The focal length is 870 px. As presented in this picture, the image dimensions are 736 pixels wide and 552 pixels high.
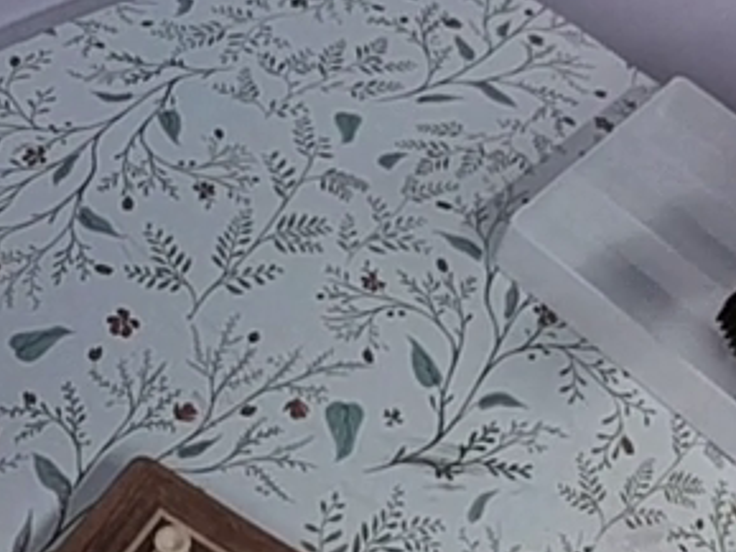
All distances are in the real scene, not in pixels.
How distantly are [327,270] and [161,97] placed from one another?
0.169 metres

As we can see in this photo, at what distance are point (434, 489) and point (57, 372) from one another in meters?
0.194

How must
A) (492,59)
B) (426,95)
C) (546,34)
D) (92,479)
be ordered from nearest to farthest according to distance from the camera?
(92,479) < (426,95) < (492,59) < (546,34)

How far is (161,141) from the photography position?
0.525 meters

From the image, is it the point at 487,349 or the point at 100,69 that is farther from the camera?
the point at 100,69

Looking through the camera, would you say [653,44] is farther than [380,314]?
Yes

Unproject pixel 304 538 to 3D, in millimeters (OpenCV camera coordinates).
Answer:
(-29, 121, 389)

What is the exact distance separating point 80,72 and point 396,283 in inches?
10.05

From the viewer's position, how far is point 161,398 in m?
0.416

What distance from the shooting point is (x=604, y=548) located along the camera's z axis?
419mm

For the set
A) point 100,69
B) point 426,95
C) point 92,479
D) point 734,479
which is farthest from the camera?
point 426,95

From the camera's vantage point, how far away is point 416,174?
0.561m

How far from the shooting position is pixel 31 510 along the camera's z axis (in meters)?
0.364

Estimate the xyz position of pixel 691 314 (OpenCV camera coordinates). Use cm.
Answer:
(20.8, 2.7, 53.5)

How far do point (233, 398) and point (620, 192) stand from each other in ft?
1.046

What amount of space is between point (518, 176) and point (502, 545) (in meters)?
0.267

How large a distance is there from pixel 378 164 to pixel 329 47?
0.409ft

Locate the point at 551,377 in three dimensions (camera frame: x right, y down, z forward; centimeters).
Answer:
(10.3, 5.8, 48.0)

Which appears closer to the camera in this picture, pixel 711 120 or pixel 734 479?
pixel 734 479

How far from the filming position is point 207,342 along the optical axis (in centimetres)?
44.2

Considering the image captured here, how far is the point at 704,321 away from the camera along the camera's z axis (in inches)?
21.01

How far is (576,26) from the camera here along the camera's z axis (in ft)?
2.391

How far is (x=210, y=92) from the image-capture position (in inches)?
22.15
